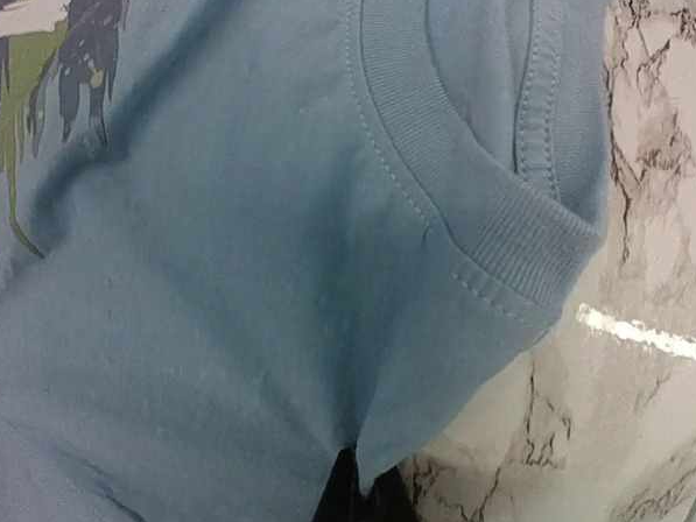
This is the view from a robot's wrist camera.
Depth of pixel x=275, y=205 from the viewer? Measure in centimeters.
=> 9.8cm
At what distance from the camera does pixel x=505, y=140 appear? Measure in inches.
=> 3.6in
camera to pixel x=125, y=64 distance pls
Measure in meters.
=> 0.106m
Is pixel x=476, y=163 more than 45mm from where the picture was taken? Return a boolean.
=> true
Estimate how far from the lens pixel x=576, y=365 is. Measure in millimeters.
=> 90mm
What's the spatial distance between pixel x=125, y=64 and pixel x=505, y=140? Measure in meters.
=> 0.121m
